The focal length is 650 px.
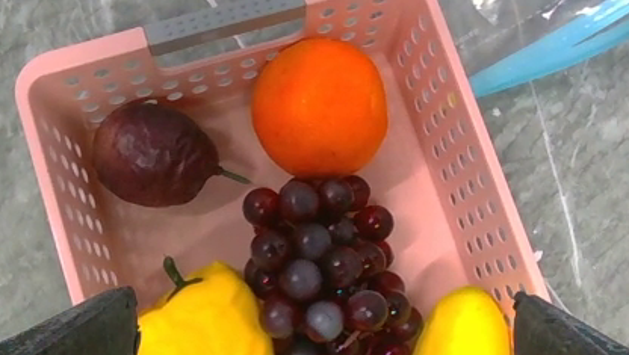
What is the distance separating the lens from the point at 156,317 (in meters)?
0.307

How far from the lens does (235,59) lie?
14.28 inches

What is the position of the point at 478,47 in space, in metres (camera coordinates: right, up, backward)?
(0.107, 0.084, -0.426)

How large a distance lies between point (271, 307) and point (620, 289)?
9.09 inches

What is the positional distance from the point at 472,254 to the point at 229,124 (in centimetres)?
16.3

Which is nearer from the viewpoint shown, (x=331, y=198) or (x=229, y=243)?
(x=331, y=198)

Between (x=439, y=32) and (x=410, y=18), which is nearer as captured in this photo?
(x=439, y=32)

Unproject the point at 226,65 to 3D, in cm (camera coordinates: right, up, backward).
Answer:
(-4.8, 6.1, -36.7)

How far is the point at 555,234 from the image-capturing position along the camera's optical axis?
1.316 feet

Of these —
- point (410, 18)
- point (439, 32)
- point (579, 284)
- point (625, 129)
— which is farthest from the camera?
point (625, 129)

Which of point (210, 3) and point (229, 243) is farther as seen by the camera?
point (210, 3)

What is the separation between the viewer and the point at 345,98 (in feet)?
1.096

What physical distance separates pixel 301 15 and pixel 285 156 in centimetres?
7.2

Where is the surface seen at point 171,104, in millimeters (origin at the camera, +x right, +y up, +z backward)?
(-82, 41, -384)

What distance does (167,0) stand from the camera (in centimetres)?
41.8

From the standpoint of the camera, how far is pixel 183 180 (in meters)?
0.349

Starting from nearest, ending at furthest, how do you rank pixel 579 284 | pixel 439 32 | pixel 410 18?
pixel 439 32 → pixel 410 18 → pixel 579 284

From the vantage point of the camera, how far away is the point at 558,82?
0.425 metres

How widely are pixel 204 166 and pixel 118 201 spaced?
63mm

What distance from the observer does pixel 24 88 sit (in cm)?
31.2

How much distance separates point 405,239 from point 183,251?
0.430 feet

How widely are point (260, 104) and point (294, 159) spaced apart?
0.109ft

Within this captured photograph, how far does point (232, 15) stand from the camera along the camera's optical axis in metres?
0.327
